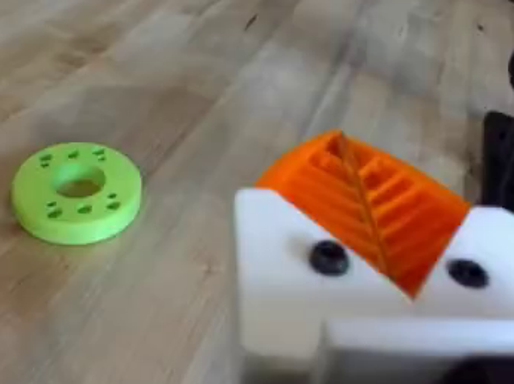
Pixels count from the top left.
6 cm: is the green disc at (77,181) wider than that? yes
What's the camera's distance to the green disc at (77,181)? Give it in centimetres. I'd estimate 40.9 cm.
